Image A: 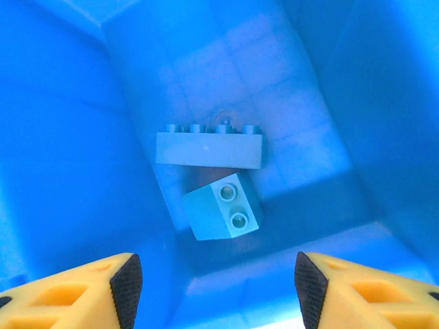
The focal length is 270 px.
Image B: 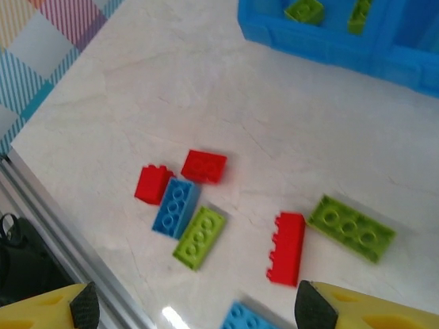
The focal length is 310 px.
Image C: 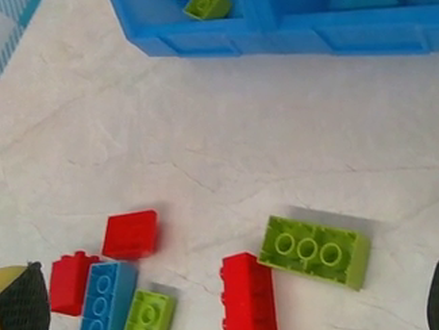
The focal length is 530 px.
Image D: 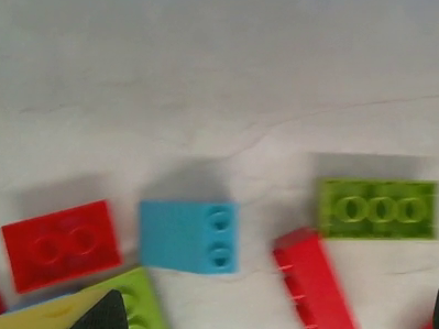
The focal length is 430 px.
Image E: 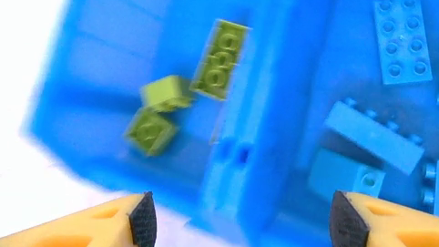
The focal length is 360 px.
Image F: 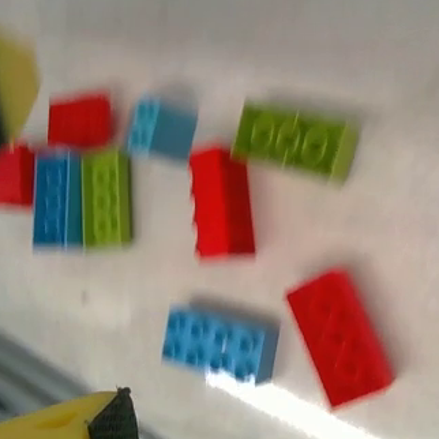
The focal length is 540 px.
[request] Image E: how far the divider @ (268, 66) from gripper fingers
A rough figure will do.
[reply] 0.11 m
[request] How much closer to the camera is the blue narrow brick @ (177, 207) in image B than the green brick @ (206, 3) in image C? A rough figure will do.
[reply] 0.15 m
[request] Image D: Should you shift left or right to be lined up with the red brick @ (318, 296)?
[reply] Right
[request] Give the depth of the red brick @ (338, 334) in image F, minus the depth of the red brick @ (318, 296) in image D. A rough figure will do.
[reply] 0.06 m
